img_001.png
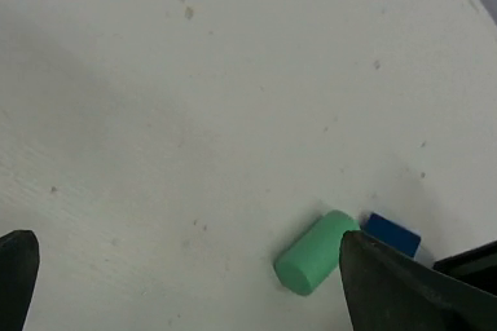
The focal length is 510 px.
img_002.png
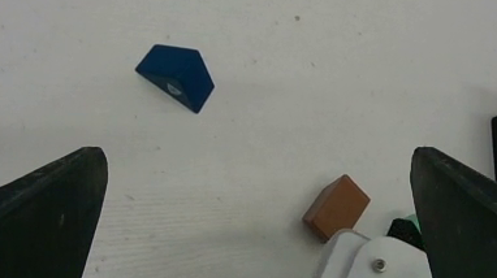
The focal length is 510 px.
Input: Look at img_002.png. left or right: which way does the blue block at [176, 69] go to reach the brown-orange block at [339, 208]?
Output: right
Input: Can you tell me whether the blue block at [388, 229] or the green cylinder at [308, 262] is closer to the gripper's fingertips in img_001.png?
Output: green cylinder
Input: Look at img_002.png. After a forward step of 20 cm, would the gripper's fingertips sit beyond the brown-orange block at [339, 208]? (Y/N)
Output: Y
